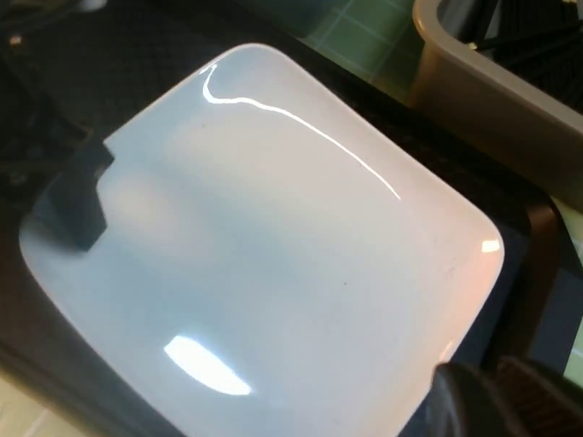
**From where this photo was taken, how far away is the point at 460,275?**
41.4 cm

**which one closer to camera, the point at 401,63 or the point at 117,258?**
The point at 117,258

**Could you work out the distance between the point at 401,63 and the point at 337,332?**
21.7 cm

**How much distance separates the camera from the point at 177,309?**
37.1 cm

